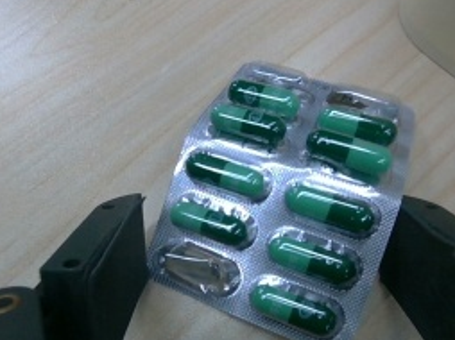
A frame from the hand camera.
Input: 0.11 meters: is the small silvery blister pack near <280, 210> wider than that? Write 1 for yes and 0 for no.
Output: 0
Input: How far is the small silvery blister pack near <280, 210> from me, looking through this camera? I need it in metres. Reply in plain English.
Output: The small silvery blister pack near <280, 210> is at a depth of 0.098 meters.
